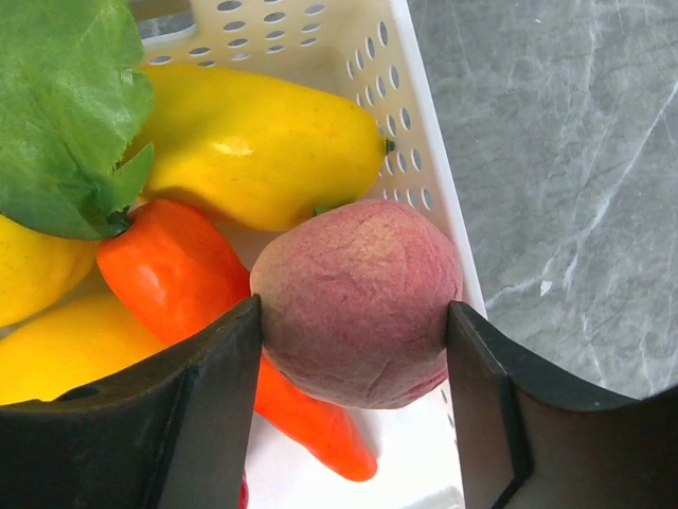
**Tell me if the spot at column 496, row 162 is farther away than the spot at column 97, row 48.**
yep

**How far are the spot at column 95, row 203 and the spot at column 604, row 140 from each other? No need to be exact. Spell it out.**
two hundred fifty-six millimetres

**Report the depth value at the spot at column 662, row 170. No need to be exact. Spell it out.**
two hundred sixty-one millimetres

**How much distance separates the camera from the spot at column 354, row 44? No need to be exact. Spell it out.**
one hundred eighty-four millimetres

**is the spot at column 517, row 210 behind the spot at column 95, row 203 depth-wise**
yep

